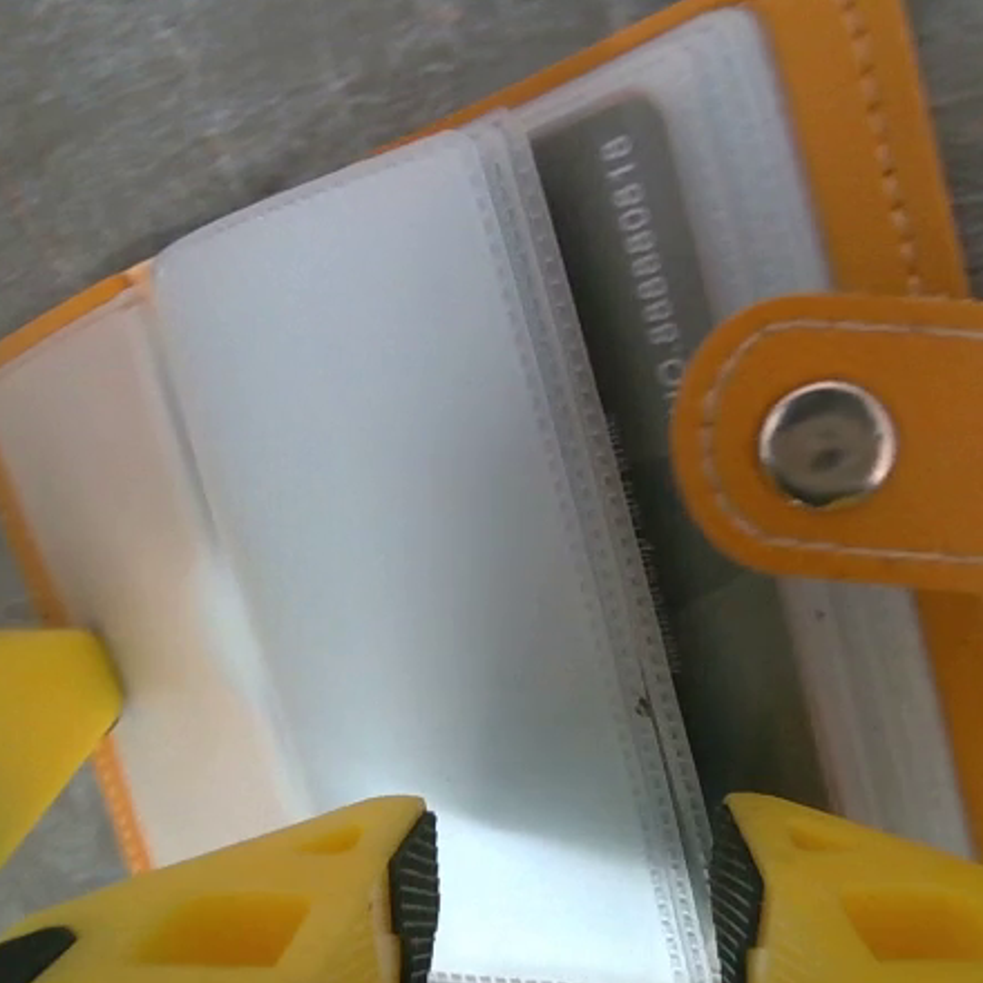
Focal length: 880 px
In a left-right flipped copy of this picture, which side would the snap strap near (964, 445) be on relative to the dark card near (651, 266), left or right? Left
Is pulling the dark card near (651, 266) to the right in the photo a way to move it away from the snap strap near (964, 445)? No
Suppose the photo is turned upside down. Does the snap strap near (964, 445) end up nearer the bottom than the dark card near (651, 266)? No
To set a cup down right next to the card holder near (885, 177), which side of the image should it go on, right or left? Right
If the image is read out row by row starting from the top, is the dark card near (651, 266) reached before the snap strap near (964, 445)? Yes
